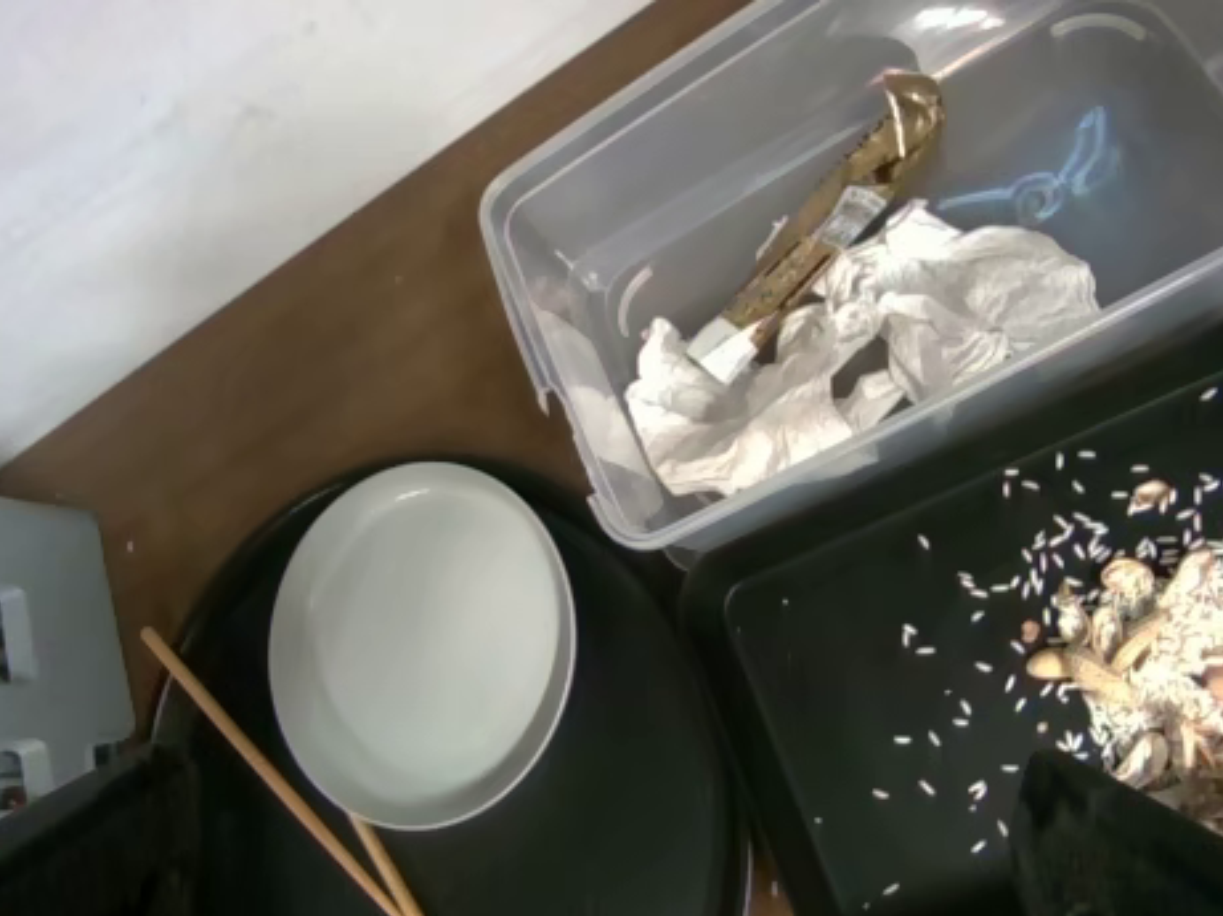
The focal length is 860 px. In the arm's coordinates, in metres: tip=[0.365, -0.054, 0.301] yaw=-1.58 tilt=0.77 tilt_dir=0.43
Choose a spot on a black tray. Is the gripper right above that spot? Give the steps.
Black tray: pixel (805, 596)
Where the gripper would land: (870, 723)
Error right in the image ≈ -0.025 m
Error up in the image ≈ 0.056 m
Image right, in the arm's axes = (cos(yaw), sin(yaw)) = (cos(-1.58), sin(-1.58)) = (-0.009, -1.000)
Image up, in the arm's axes = (-sin(yaw), cos(yaw)) = (1.000, -0.009)
Move = error right × image right + error up × image up = -0.025 × (-0.009, -1.000) + 0.056 × (1.000, -0.009) = (0.056, 0.024) m
Target = tip + move = (0.365, -0.054) + (0.056, 0.024) = (0.421, -0.030) m
Length of the move = √(0.056² + 0.024²) = 0.061 m
Lined up (within 0.02 m)? 0.061 ≥ 0.02, so no
